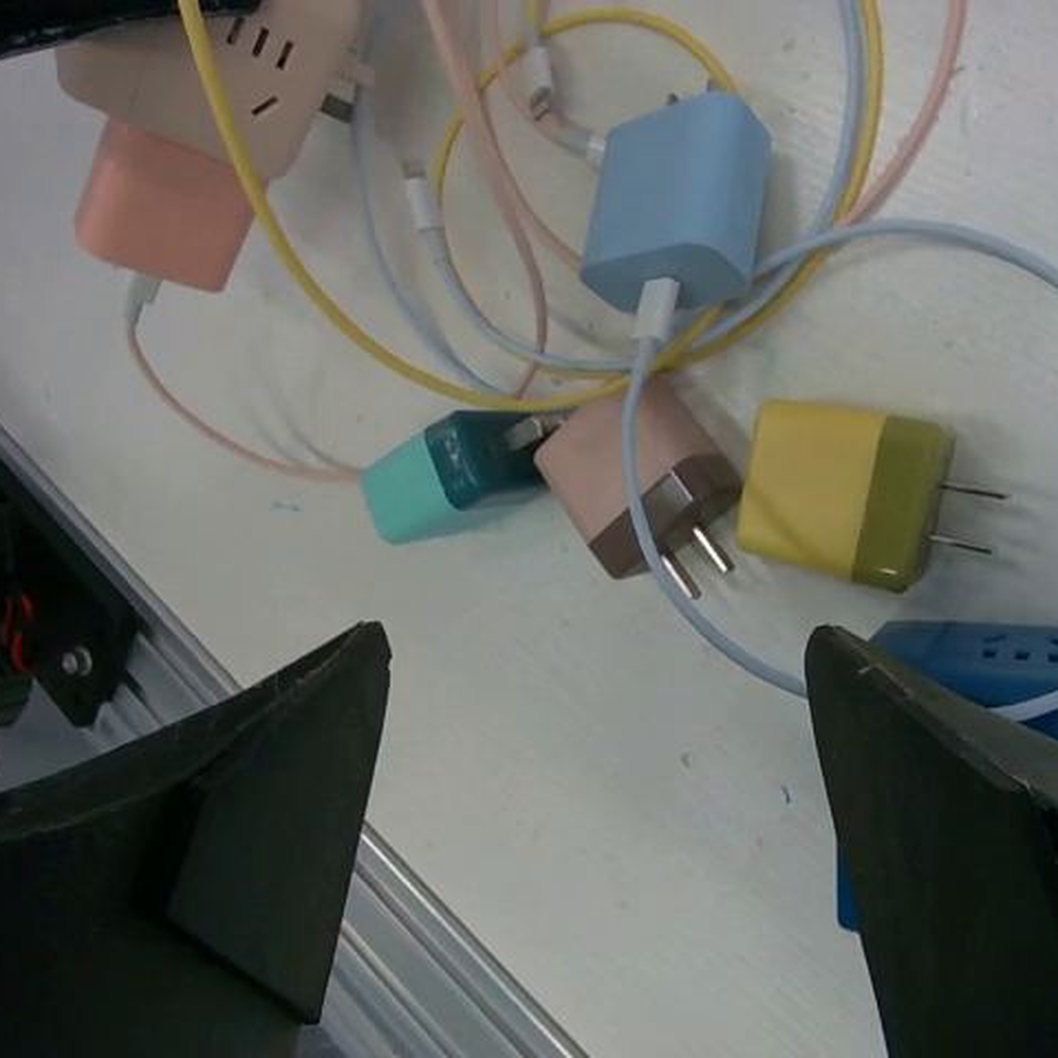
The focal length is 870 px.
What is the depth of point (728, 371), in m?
0.243
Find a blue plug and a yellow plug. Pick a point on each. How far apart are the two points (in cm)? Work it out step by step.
Blue plug: at (466, 468), depth ≈ 24.3 cm
Yellow plug: at (843, 486), depth ≈ 20.4 cm
Difference in the image plane ≈ 9.5 cm
Depth difference = 24.3 - 20.4 = 3.9 cm
Total distance = √(difference in the image plane² + depth difference²) = √(9.5² + 3.9²) = 10.3 cm
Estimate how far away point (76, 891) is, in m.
0.062
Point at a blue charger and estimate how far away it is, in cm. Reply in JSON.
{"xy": [990, 666], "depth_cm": 17.7}
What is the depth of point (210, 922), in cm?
8.3
